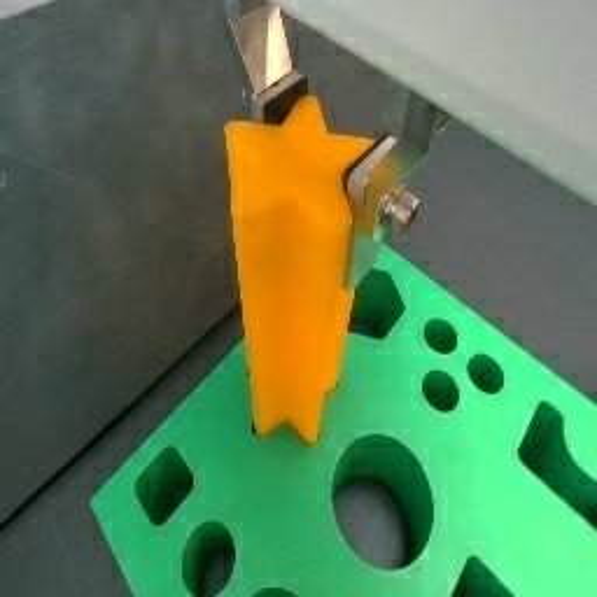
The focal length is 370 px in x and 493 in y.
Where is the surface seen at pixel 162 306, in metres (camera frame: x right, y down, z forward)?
(-0.098, 0.003, 0.277)

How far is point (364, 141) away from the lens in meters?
0.120

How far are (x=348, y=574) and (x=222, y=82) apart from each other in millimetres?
277

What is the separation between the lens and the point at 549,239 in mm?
354

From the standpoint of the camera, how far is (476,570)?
0.179m

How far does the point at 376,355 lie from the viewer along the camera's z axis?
0.765 feet

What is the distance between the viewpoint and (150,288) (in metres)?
0.272

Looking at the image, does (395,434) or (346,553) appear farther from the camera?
(395,434)

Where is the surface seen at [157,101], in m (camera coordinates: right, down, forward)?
(-0.100, -0.111, 0.270)

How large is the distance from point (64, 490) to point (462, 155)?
45.7cm

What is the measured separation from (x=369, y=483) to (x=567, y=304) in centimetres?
22.3

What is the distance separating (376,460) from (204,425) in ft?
0.346

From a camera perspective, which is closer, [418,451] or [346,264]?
[346,264]

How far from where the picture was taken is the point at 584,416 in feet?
0.687

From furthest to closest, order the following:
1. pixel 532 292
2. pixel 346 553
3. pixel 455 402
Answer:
pixel 532 292, pixel 455 402, pixel 346 553

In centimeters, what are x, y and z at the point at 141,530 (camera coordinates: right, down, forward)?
(-7.7, 8.8, 18.5)

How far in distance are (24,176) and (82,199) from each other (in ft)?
0.108

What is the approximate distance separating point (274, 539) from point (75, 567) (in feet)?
0.445

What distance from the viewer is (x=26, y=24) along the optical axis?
0.743 feet

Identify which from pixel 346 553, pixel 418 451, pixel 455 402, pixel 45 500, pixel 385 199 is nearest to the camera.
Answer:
pixel 385 199

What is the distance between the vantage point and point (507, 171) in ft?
1.340

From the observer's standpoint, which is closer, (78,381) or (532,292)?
(78,381)

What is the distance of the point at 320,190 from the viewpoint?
108mm
